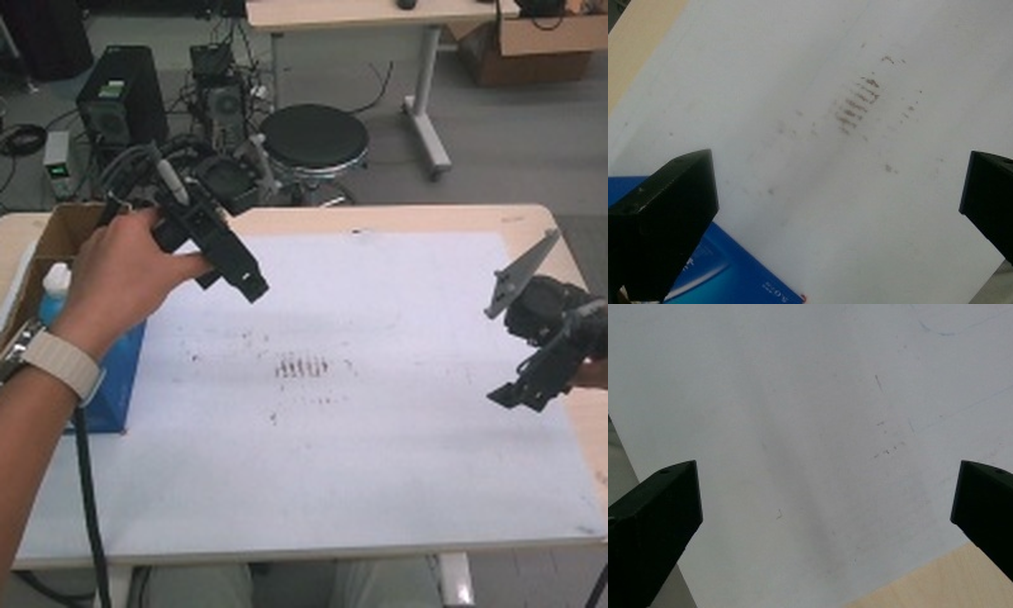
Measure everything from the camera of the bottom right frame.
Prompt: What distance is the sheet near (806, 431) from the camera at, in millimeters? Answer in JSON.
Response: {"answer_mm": 255}

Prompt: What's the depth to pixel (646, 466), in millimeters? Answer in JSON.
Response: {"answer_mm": 237}

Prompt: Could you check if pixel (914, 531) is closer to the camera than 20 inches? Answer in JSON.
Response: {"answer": true}

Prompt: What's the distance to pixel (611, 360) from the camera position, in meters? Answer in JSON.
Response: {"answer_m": 0.234}

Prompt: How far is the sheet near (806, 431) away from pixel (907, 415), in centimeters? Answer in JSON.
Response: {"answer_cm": 9.9}

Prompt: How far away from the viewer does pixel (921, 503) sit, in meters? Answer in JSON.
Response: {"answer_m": 0.267}

